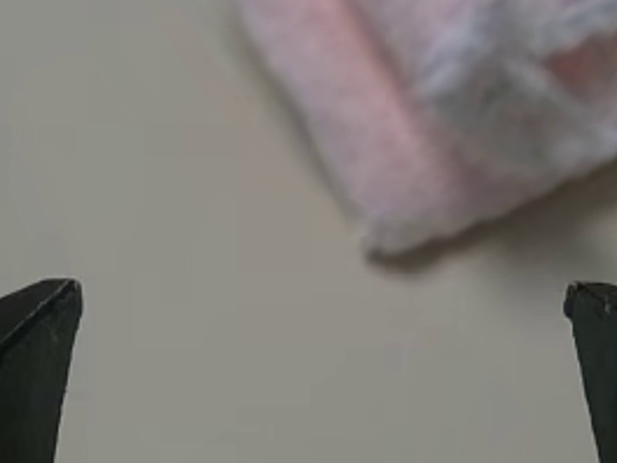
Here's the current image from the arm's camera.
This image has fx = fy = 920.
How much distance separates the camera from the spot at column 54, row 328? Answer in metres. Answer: approximately 0.11 metres
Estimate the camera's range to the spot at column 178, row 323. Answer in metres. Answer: approximately 0.22 metres
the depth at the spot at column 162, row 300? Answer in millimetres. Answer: approximately 229 millimetres
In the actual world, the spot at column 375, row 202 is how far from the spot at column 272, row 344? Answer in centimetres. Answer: approximately 4 centimetres
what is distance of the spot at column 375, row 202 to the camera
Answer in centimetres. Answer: approximately 23 centimetres
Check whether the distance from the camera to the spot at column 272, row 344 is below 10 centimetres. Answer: no
